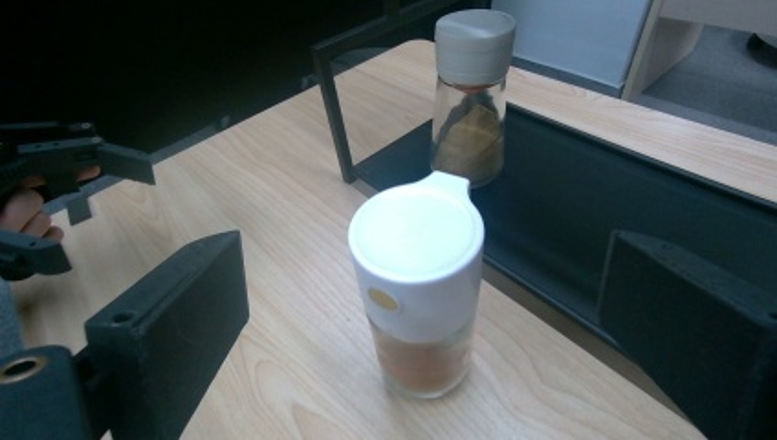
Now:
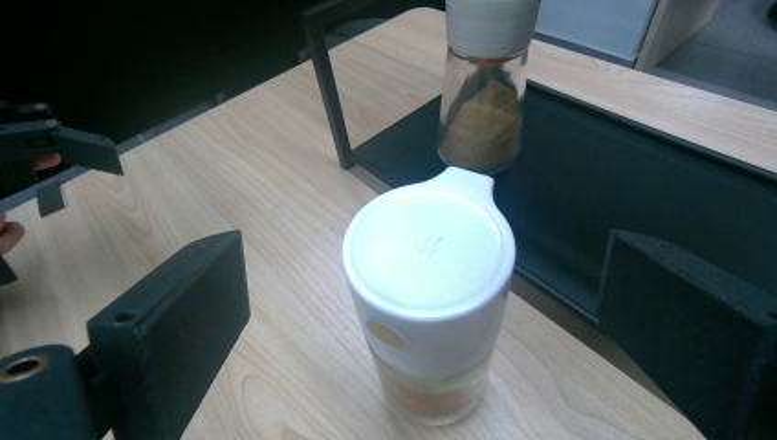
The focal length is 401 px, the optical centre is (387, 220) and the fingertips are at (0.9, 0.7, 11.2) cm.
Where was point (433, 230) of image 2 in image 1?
[420, 218]
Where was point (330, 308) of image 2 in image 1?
[334, 303]
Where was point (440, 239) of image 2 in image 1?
[426, 224]
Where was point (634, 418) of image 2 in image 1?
[600, 392]
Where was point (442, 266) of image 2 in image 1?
[427, 243]
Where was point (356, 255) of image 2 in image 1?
[359, 235]
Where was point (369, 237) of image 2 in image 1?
[370, 220]
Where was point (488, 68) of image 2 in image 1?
[472, 94]
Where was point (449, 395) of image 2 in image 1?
[436, 362]
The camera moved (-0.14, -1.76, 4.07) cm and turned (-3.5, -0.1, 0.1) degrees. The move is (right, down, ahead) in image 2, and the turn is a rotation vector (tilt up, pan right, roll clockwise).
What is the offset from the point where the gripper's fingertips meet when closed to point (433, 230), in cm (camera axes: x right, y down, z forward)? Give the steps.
In image 1: (420, 218)
Lens distortion: small
Without the rotation = (420, 218) rotated by (3.5, 0.1, -0.1) degrees = (421, 193)
Disparity in y = 193 - 230 = -37 px
Pixels from centre = 193 - 220 = -27 px
Depth = (focal length * move down - pixels from centre * move ahead) / disparity = (401 * (-1.76) - (-27) * 4.07) / (-37) = (-705.76 - (-109.89)) / (-37) = -595.87 / (-37) = 16.1 cm
Right of the camera = (x - centre x) * depth / focal length = (433 - 387) * 16.1 / 401 = 1.8 cm
Down from the camera = (y - centre y) * depth / focal length = (230 - 220) * 16.1 / 401 = 0.4 cm
Offset = (right, down, depth) - fingertips = (1.8, 0.4, 16.1) - (0.9, 0.7, 11.2) = (0.9, -0.3, 4.9) cm
Between the fingers? no
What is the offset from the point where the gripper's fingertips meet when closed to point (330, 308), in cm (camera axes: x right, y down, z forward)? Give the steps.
In image 1: (334, 303)
Lens distortion: small
Without the rotation = (334, 303) rotated by (3.5, 0.1, -0.1) degrees = (335, 278)
Disparity in y = 278 - 308 = -30 px
Pixels from centre = 278 - 220 = 58 px
Depth = (focal length * move down - pixels from centre * move ahead) / disparity = (401 * (-1.76) - 58 * 4.07) / (-30) = (-705.76 - 236.06) / (-30) = -941.82 / (-30) = 31.4 cm
Right of the camera = (x - centre x) * depth / focal length = (330 - 387) * 31.4 / 401 = -4.5 cm
Down from the camera = (y - centre y) * depth / focal length = (308 - 220) * 31.4 / 401 = 6.9 cm
Offset = (right, down, depth) - fingertips = (-4.5, 6.9, 31.4) - (0.9, 0.7, 11.2) = (-5.4, 6.2, 20.2) cm
Between the fingers? no
